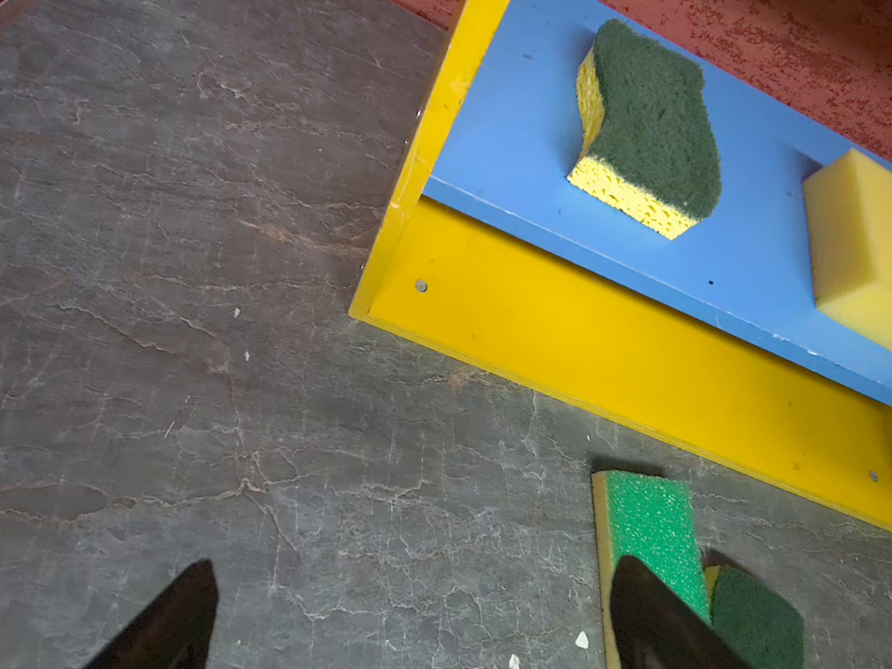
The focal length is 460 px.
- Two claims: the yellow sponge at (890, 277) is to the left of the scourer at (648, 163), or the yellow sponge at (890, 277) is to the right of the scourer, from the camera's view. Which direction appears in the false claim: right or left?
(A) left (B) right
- (A)
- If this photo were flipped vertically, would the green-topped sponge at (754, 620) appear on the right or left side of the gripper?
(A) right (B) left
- (A)
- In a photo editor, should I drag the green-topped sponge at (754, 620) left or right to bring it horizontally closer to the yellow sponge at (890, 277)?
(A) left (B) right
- (B)
